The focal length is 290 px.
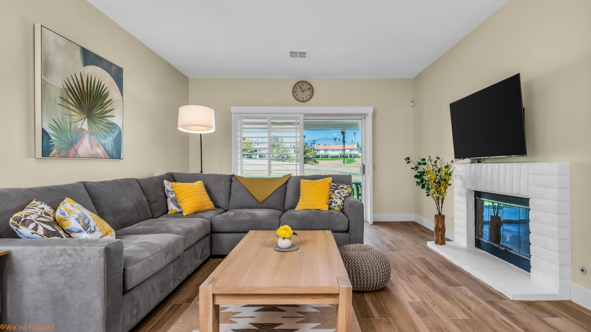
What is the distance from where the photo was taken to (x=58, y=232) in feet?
5.51

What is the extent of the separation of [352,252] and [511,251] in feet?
5.32

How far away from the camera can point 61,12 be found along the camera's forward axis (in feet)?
8.12

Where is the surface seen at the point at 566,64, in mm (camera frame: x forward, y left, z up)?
(2195, -2066, 779)

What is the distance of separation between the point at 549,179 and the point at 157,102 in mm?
4427

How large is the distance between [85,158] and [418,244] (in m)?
3.80

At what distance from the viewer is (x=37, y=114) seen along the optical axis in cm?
222

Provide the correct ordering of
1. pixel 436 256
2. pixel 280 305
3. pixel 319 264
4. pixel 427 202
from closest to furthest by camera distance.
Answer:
pixel 319 264 → pixel 280 305 → pixel 436 256 → pixel 427 202

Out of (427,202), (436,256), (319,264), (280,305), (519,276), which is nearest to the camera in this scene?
(319,264)

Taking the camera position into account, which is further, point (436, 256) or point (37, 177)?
point (436, 256)

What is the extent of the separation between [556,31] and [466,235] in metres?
2.15

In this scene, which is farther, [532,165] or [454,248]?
[454,248]

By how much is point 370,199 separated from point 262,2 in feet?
11.7

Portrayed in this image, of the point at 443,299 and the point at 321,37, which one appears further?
the point at 321,37

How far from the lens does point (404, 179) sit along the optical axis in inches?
204

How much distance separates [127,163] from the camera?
3350mm

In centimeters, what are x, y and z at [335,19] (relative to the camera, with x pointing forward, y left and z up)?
(310, -43, 158)

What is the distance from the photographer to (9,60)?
2.04 meters

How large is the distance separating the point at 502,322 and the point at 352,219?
5.00ft

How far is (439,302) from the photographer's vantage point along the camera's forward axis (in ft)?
6.91

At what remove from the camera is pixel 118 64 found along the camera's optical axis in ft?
10.5

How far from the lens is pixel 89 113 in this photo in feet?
8.96

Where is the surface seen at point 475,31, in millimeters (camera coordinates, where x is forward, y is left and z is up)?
(3318, -2072, 1553)
